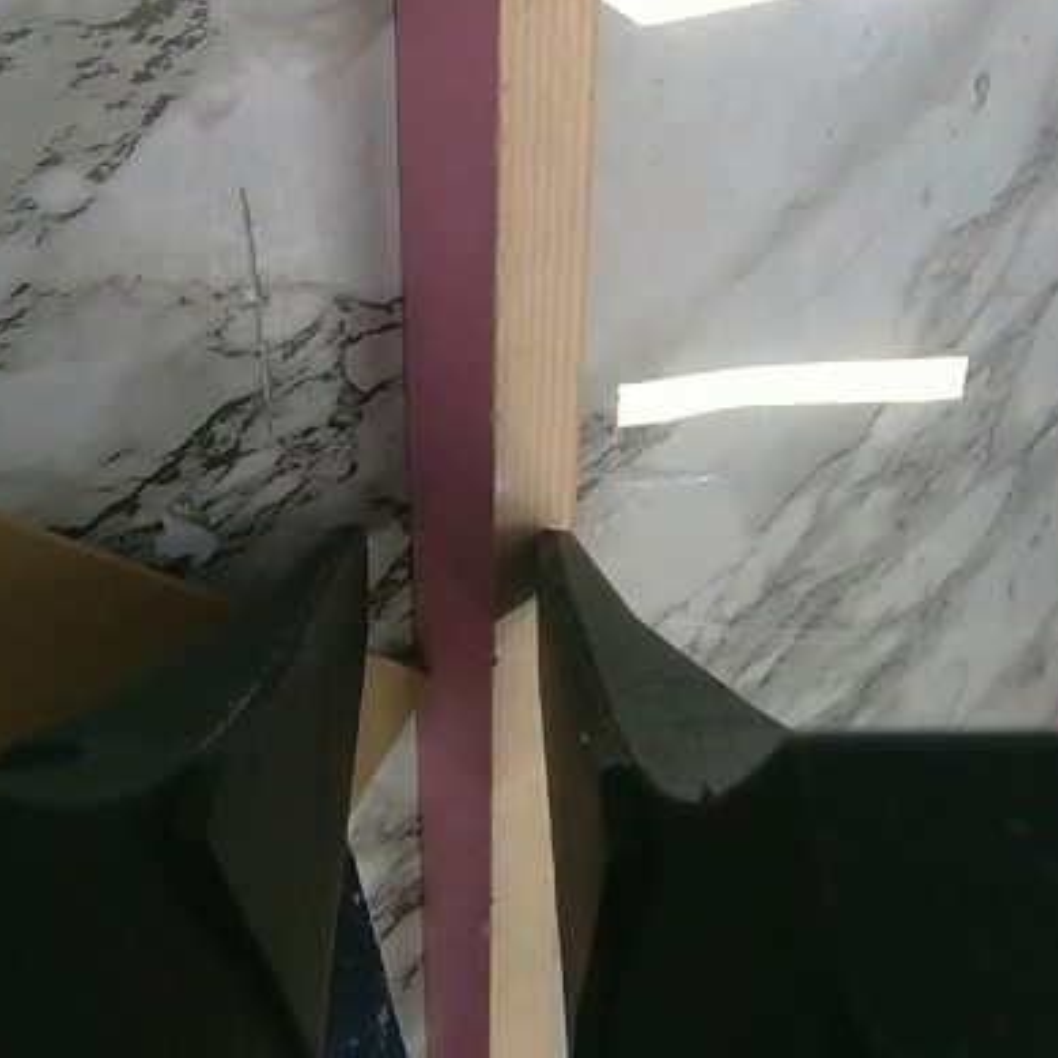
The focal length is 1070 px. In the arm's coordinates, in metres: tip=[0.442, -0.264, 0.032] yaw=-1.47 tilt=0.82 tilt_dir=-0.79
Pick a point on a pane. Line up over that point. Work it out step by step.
Pane: at (928, 85)
Going straight down, the gripper lands at: (450, 553)
Gap right in the image ~ 0.127 m
Gap up in the image ~ 0.054 m
Image right, in the arm's axes = (cos(yaw), sin(yaw)) = (cos(-1.47), sin(-1.47)) = (0.101, -0.995)
Image up, in the arm's axes = (-sin(yaw), cos(yaw)) = (0.995, 0.101)
Move = gap right * image right + gap up * image up = 0.127 * (0.101, -0.995) + 0.054 * (0.995, 0.101) = (0.067, -0.121) m
New position = tip + move = (0.442, -0.264) + (0.067, -0.121) = (0.509, -0.385) m
Length of the move = sqrt(0.067**2 + (-0.121)**2) = 0.138 m
Lined up before the move (within 0.02 m)? 0.138 >= 0.02, so no
